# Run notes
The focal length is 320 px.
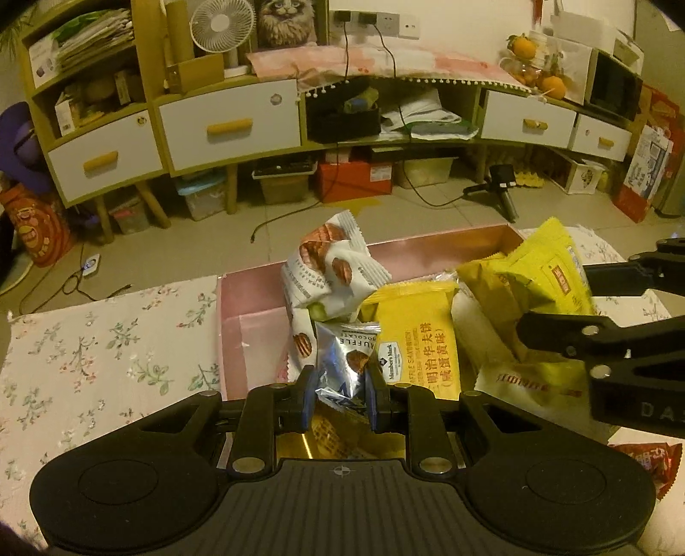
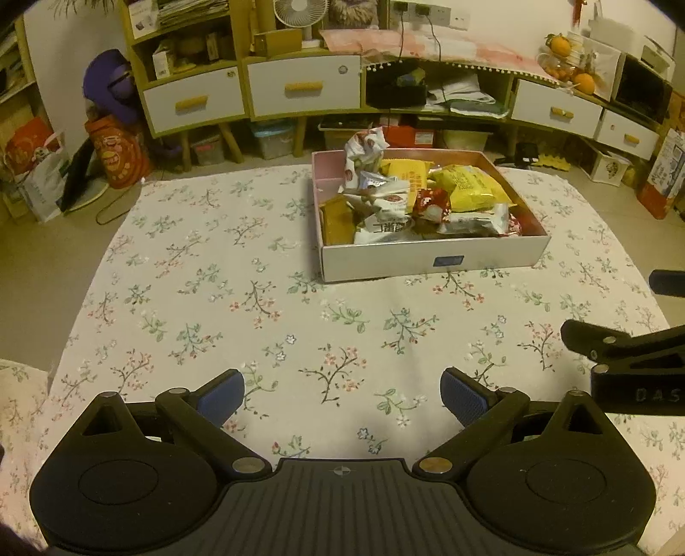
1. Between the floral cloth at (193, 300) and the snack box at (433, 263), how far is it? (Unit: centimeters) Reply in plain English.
Close to 25.0 centimetres.
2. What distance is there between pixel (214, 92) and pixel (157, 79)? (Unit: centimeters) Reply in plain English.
About 23.5 centimetres apart.
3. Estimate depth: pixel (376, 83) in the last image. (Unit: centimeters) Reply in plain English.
87.8 centimetres, roughly.
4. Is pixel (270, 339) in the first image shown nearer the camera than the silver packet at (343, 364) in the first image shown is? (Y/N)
N
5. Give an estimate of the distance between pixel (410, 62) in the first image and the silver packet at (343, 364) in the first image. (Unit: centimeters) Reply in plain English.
Estimated: 90.4 centimetres.
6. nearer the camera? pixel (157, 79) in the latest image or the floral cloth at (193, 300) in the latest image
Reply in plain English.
The floral cloth at (193, 300) in the latest image.
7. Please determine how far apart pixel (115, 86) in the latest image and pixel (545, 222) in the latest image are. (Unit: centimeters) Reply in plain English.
That's roughly 135.2 centimetres.
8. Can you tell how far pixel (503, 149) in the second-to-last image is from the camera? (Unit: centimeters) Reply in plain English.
About 101.5 centimetres.
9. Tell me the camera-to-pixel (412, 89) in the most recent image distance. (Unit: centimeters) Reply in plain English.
88.3 centimetres.
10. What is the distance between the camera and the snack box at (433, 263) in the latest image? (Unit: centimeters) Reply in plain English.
Its depth is about 30.7 centimetres.
